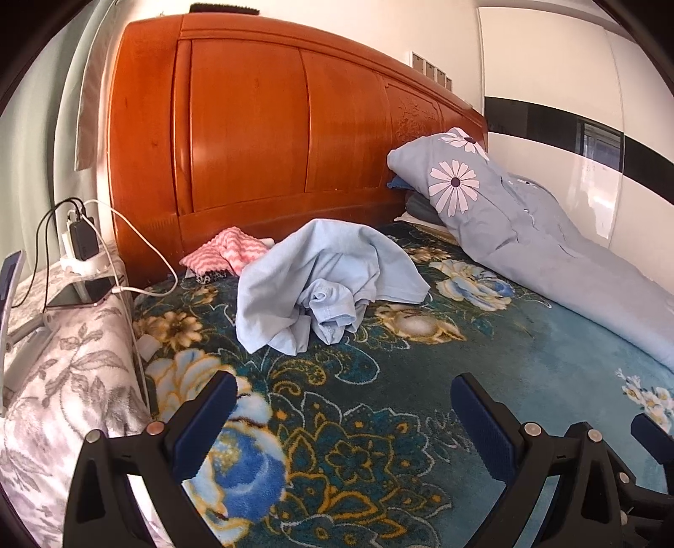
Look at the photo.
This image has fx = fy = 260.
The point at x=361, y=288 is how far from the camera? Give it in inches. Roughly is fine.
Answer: Somewhere near 13 in.
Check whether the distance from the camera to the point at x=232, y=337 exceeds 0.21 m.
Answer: Yes.
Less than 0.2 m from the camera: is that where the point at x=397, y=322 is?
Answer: No.
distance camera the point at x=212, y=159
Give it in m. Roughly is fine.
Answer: 0.40 m.
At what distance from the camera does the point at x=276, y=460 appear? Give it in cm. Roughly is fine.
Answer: 18 cm.
